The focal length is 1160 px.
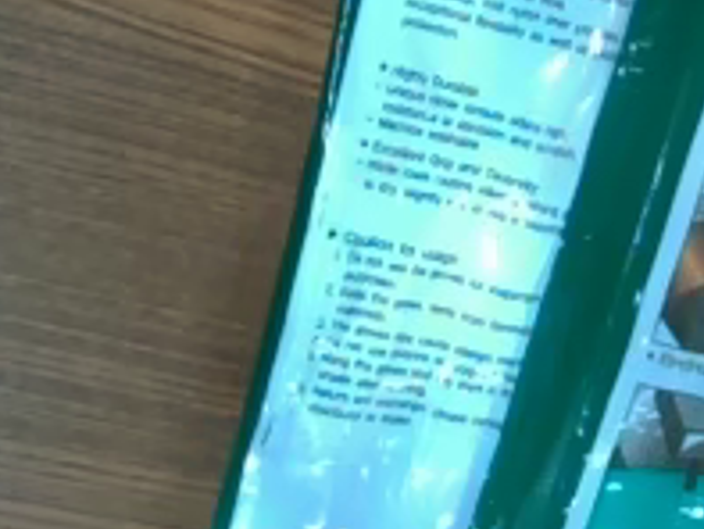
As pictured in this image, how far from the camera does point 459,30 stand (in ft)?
0.725

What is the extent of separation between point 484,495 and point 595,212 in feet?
0.207

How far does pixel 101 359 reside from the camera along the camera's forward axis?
0.243m

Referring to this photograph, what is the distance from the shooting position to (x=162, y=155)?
0.235 metres

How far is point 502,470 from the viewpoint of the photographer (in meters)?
0.243

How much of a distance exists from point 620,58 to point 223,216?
0.086m

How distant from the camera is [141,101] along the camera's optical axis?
0.761ft

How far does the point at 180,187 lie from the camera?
0.237 meters

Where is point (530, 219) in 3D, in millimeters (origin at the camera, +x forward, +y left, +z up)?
(231, -35, 9)

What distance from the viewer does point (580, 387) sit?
0.240m

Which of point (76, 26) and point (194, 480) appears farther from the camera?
point (194, 480)

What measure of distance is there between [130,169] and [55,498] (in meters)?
0.072

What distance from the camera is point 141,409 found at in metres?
0.246

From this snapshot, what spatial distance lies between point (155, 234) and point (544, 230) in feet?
0.259

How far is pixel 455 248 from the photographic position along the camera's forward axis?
23.1 centimetres

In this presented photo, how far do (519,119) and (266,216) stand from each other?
0.182ft

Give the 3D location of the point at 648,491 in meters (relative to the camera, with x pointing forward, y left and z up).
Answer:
(0.247, -0.062, -0.048)

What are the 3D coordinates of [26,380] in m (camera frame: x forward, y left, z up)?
(0.242, 0.067, -0.024)

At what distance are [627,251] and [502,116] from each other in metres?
0.038
